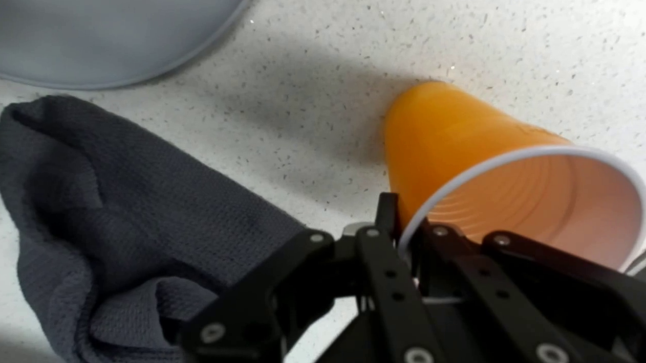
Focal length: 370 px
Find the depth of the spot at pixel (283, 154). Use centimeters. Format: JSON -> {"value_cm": 25.2}
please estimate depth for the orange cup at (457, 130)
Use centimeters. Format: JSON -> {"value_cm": 14.6}
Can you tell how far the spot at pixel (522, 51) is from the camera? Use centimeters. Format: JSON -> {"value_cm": 21.4}
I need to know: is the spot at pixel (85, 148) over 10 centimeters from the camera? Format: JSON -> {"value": true}
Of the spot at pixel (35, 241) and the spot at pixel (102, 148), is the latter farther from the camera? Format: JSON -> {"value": true}
